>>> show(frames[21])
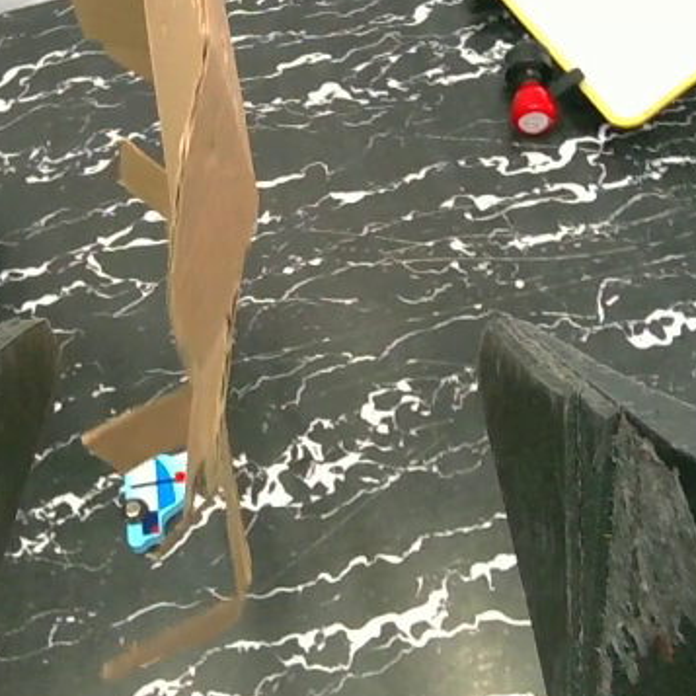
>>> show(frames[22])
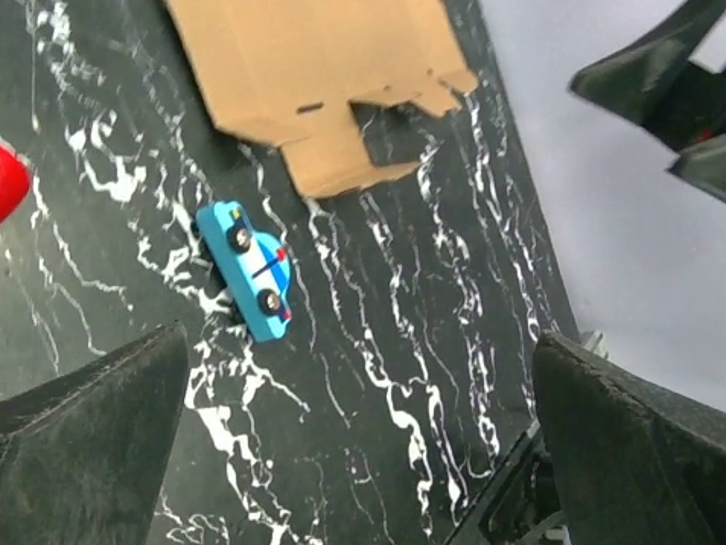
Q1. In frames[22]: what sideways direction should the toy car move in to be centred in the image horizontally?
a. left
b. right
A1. b.

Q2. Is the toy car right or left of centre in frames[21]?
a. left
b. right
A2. a.

